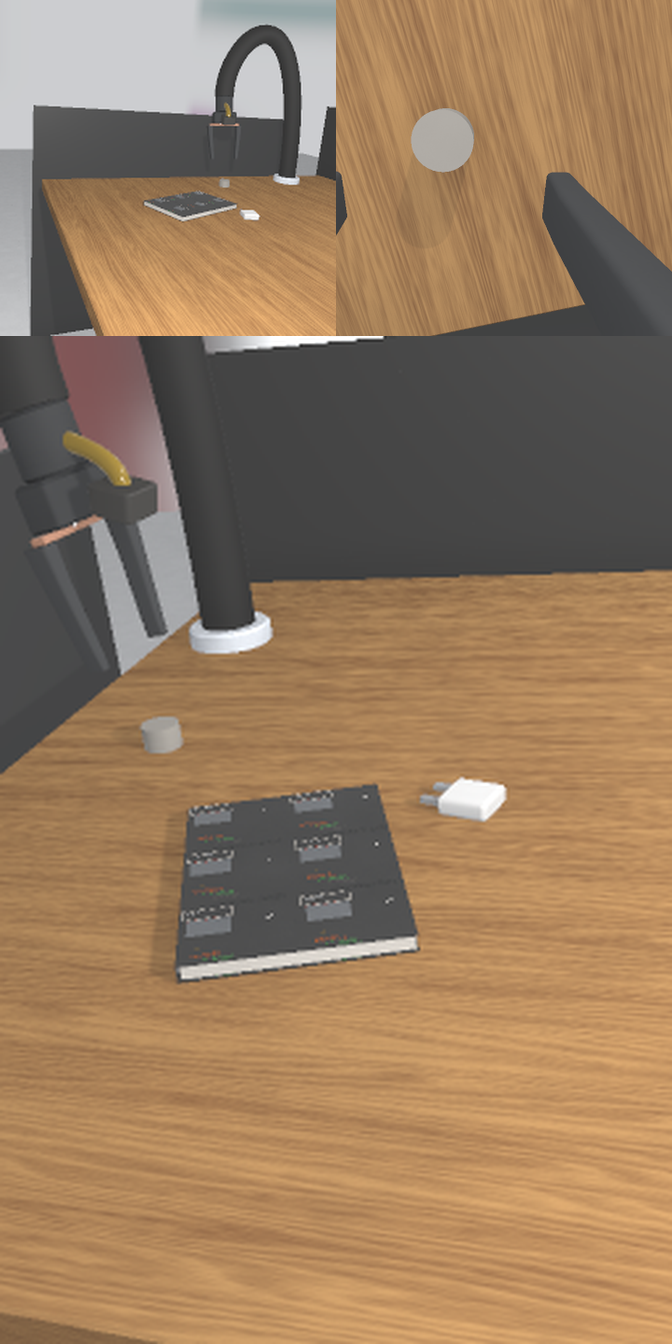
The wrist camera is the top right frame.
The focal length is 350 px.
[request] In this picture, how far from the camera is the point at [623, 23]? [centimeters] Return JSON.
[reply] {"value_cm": 19.5}
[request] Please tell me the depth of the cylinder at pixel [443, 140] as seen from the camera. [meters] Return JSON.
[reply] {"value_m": 0.180}
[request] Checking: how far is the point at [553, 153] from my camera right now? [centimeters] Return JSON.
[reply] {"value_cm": 20.7}
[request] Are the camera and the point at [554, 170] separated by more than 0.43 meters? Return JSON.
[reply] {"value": false}
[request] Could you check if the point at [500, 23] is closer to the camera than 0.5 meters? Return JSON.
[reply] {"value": true}
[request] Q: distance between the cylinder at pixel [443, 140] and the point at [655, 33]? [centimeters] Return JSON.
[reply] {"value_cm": 12.8}
